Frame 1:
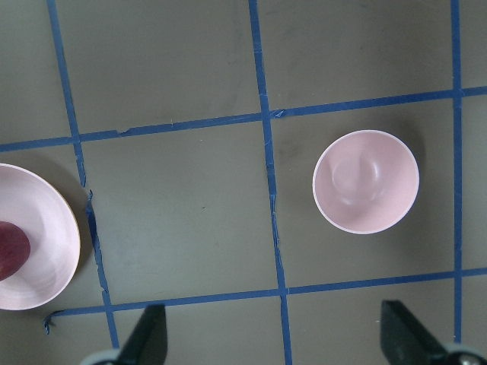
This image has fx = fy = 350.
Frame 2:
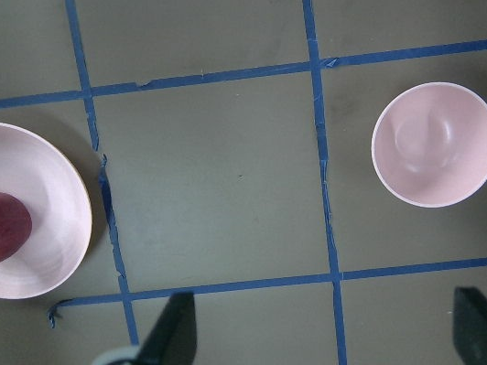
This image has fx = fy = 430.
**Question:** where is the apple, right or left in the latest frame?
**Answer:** left

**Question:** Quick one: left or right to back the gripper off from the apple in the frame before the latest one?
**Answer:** right

